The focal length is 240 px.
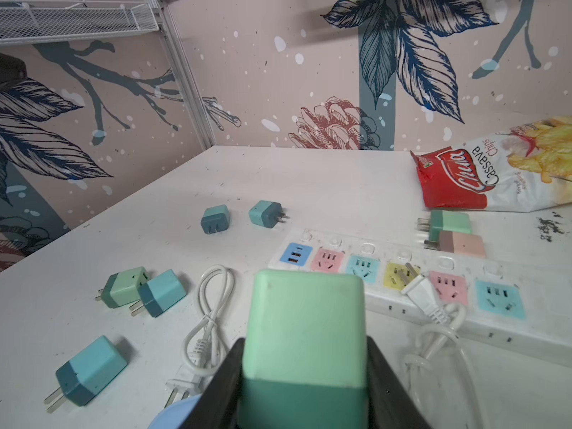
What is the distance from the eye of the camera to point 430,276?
0.242 m

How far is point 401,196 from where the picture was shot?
40.7 cm

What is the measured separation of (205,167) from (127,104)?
0.257m

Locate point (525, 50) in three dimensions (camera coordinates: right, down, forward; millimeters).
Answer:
(427, -274, 392)

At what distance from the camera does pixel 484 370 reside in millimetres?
195

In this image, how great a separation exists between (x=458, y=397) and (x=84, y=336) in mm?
414

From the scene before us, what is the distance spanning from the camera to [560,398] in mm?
170

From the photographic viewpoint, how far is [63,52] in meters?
0.572

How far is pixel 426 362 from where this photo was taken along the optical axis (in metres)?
0.204

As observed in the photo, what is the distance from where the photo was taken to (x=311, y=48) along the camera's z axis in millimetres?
574

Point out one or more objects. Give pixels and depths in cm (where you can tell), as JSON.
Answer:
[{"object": "mint-green plug", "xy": [303, 326], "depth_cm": 7.9}, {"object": "white power strip", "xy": [541, 331], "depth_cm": 18.0}, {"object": "white cord plug", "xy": [420, 295]}, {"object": "red chip bag", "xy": [448, 181], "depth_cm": 35.9}]

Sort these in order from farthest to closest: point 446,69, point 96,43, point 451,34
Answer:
point 96,43 → point 446,69 → point 451,34

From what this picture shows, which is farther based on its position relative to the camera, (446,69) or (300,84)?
(300,84)

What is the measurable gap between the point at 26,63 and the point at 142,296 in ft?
1.840

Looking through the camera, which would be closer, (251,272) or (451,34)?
(251,272)

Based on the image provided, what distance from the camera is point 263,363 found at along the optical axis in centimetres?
7.7

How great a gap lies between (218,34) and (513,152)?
0.732 metres

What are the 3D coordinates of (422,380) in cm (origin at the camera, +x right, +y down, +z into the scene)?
(11.8, 13.4, 20.1)
